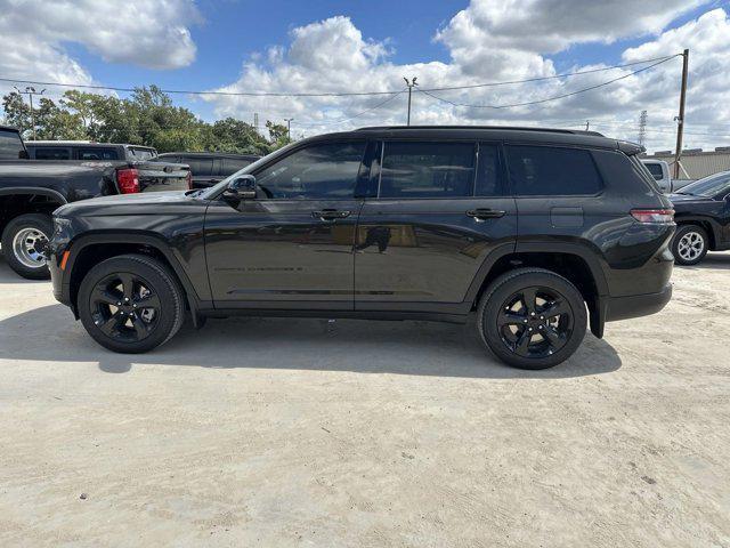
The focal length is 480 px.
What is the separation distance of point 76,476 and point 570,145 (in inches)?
150

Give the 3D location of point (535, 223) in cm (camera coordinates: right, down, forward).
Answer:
(125, -37, 352)

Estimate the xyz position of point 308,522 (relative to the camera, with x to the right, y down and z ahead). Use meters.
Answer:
(-0.25, 1.09, 2.09)

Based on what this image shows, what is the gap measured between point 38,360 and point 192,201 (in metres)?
1.77

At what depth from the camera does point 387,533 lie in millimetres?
2031

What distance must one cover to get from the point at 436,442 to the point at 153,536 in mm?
1479

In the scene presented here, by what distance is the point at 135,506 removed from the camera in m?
2.17

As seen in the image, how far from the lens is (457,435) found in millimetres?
2787

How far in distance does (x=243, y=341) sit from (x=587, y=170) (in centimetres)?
315

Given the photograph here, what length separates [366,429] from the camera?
2.83 m

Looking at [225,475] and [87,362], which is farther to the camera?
[87,362]

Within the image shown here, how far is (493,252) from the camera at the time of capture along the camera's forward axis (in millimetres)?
3562

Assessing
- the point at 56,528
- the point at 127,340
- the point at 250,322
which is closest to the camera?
the point at 56,528

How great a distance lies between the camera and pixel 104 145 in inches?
450

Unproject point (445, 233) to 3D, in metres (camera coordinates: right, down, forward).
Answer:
(0.60, -0.30, 3.55)

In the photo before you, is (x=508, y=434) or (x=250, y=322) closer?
(x=508, y=434)

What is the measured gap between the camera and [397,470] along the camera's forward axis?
245 cm

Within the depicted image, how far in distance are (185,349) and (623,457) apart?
3284 millimetres

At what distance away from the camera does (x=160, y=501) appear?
2.20 metres

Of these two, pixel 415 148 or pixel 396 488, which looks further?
pixel 415 148

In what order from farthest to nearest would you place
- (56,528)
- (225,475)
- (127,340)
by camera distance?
(127,340) → (225,475) → (56,528)

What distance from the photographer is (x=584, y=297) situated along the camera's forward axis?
3816 mm

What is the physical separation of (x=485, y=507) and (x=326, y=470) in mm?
790
